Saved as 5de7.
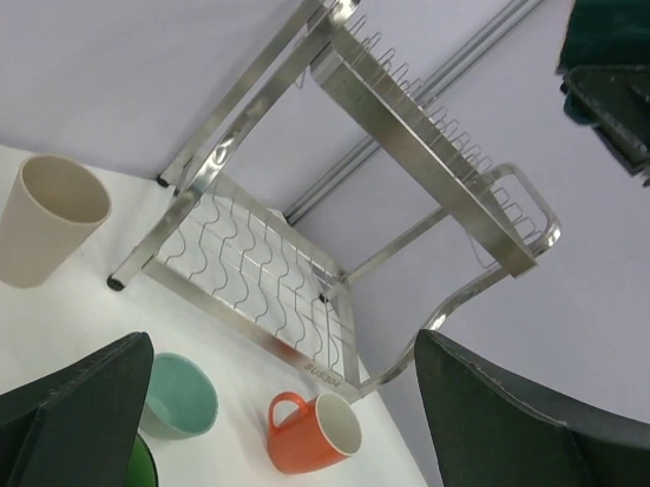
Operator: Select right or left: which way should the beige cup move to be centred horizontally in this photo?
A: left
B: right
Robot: B: right
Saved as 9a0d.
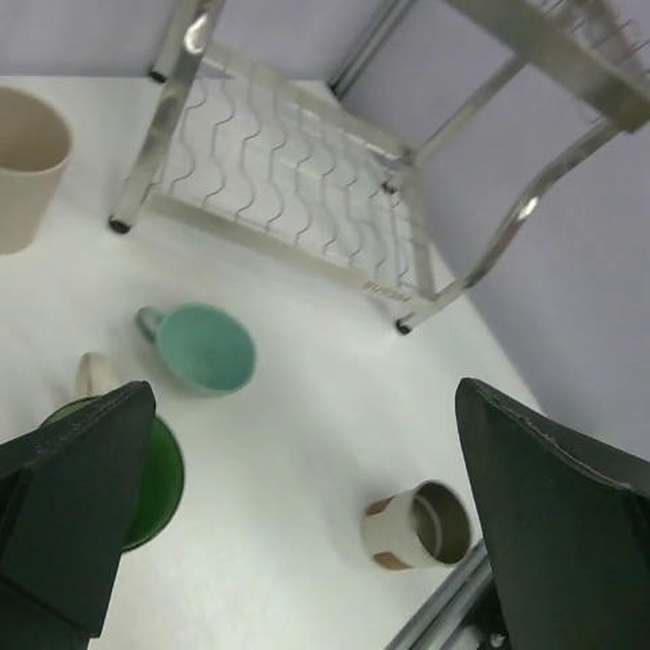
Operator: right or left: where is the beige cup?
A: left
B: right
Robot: A: left
